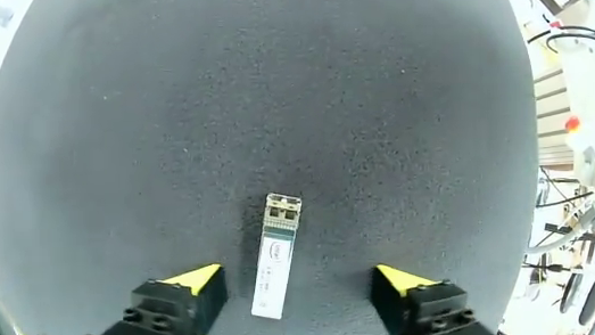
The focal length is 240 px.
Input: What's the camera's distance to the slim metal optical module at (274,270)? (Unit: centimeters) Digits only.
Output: 9.3
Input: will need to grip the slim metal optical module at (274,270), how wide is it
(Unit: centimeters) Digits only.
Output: 1.4
